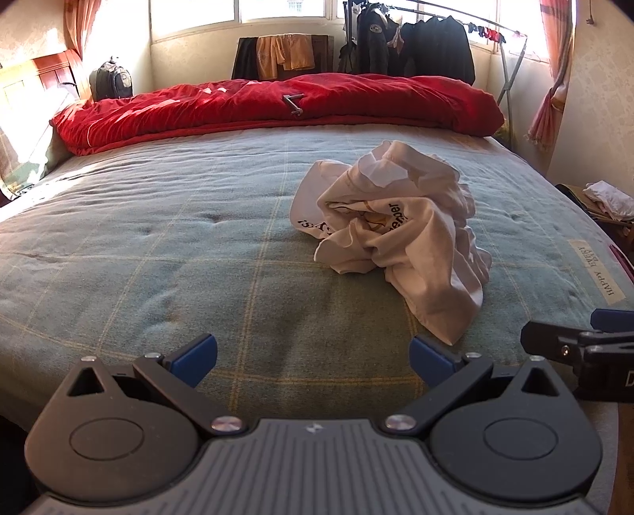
Estimate the true distance between the red duvet near (x=277, y=103) and the point at (x=176, y=271).
73.7 cm
Say whether the point at (x=548, y=166) is located less than 250 cm from the camera that shot this. Write 1 for yes and 0 for no.
1
What's the camera's distance to the crumpled white T-shirt near (x=396, y=233)?
26.3 cm
Please report the distance between the lens and the bed near (x=158, y=245).
36.9 cm
Which is farther away in this picture, the red duvet near (x=277, y=103) or the point at (x=332, y=464)?
the red duvet near (x=277, y=103)
How far does the point at (x=381, y=40) lie from the point of view of this shot?
125.8 cm
Give me the range from the camera to the point at (x=348, y=69).
173.2 cm
The point at (x=319, y=71): how much farther than the point at (x=176, y=271)?
134.8 cm
